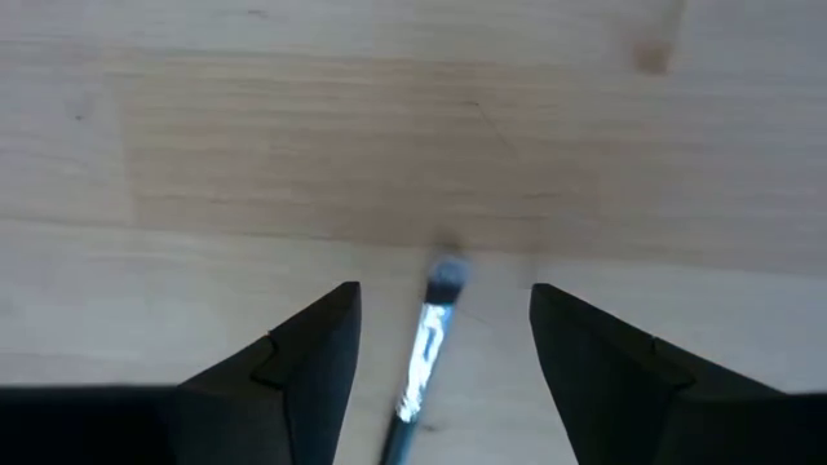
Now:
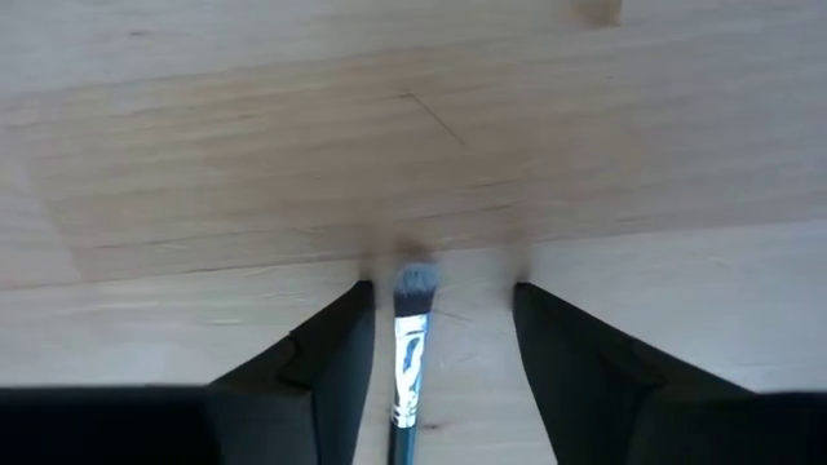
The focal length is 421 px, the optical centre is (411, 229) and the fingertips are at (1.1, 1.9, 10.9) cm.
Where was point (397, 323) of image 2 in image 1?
[424, 310]
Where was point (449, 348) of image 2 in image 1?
[463, 345]
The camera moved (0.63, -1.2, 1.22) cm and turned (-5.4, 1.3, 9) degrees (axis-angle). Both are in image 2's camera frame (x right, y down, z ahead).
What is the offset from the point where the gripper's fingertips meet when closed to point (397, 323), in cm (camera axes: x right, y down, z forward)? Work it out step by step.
In image 1: (424, 310)
Lens distortion: small
With the camera's turn undone = (424, 310) rotated by (5.4, -1.3, -9) degrees = (424, 267)
Shift in y = 267 - 323 = -56 px
Pixels from centre = 267 - 229 = 38 px
Depth = (focal length × move down - pixels from centre × move ahead) / shift = (421 × (-1.2) - 38 × 1.22) / (-56) = (-505.2 - 46.36) / (-56) = -551.56 / (-56) = 9.8 cm
Right of the camera = (x - centre x) × depth / focal length = (397 - 411) × 9.8 / 421 = -0.3 cm
Down from the camera = (y - centre y) × depth / focal length = (323 - 229) × 9.8 / 421 = 2.2 cm
Offset = (right, down, depth) - fingertips = (-0.3, 2.2, 9.8) - (1.1, 1.9, 10.9) = (-1.4, 0.3, -1.1) cm
Between the fingers? yes
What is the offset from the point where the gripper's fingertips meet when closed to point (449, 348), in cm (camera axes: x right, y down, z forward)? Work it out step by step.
In image 1: (463, 345)
Lens distortion: small
With the camera's turn undone = (463, 345) rotated by (5.4, -1.3, -9) degrees = (466, 295)
Shift in y = 295 - 348 = -53 px
Pixels from centre = 295 - 229 = 66 px
Depth = (focal length × move down - pixels from centre × move ahead) / shift = (421 × (-1.2) - 66 × 1.22) / (-53) = (-505.2 - 80.52) / (-53) = -585.72 / (-53) = 11.1 cm
Right of the camera = (x - centre x) × depth / focal length = (449 - 411) × 11.1 / 421 = 1.0 cm
Down from the camera = (y - centre y) × depth / focal length = (348 - 229) × 11.1 / 421 = 3.1 cm
Offset = (right, down, depth) - fingertips = (1.0, 3.1, 11.1) - (1.1, 1.9, 10.9) = (-0.1, 1.2, 0.2) cm
Between the fingers? maybe
